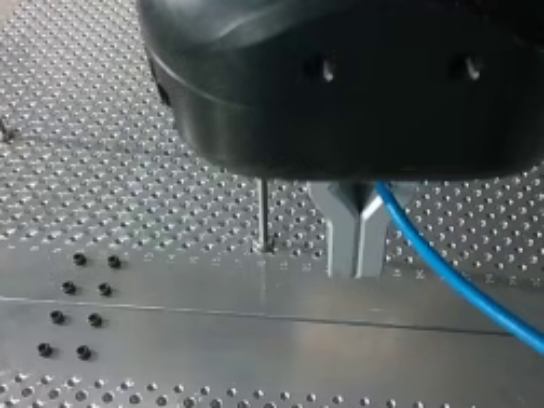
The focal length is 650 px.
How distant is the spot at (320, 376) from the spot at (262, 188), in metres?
0.159 metres
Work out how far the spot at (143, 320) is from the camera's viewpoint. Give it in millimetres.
538 millimetres
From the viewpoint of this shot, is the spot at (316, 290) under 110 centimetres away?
Yes
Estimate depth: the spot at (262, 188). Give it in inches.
21.6 inches
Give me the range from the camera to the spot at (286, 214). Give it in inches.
24.3 inches
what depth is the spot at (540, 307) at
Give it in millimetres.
542 millimetres
